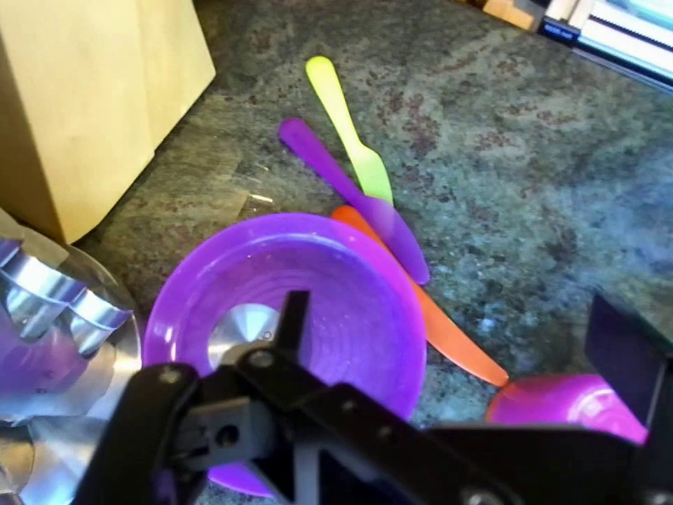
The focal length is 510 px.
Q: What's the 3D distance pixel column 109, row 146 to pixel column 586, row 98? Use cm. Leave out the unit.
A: 38
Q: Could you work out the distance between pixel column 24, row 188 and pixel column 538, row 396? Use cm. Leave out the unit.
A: 34
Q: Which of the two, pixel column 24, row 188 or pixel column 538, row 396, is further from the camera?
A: pixel column 24, row 188
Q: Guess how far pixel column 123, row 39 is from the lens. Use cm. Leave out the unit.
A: 32
